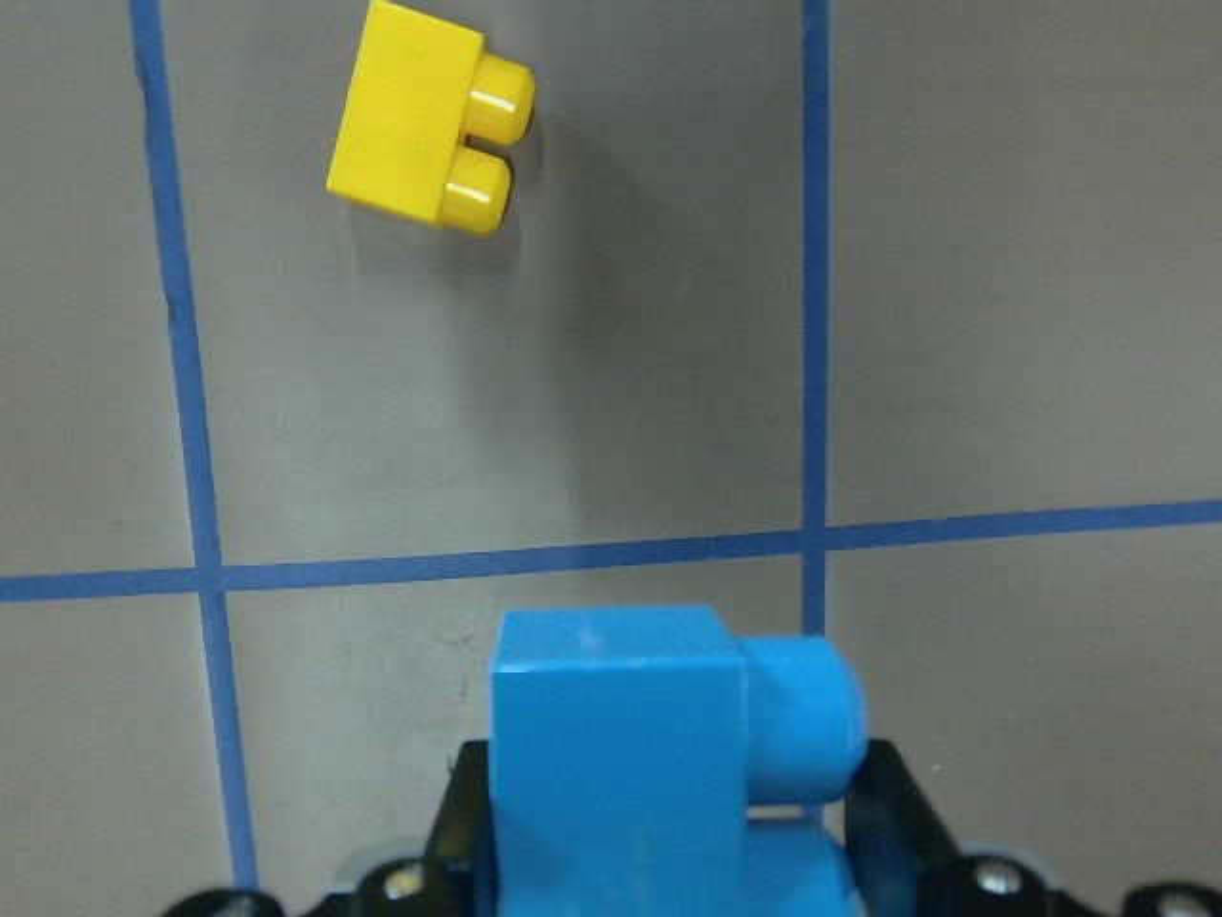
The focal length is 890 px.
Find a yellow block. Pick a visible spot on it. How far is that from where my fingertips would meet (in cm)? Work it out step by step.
Where the fingertips would meet: pixel (684, 779), depth ≈ 16.0 cm
Yellow block: pixel (426, 86), depth ≈ 29.0 cm
Ahead = object depth − fingertip depth = 29.0 − 16.0 = 13.0 cm
Right of the fingertips ≈ -7.4 cm
Down from the fingertips ≈ -18.0 cm
Distance = √(ahead² + right² + down²) = √(13.0² + (-7.4)² + (-18.0)²) = 23.4 cm
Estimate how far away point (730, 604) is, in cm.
36.4
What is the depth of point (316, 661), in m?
0.35
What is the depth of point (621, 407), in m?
0.35
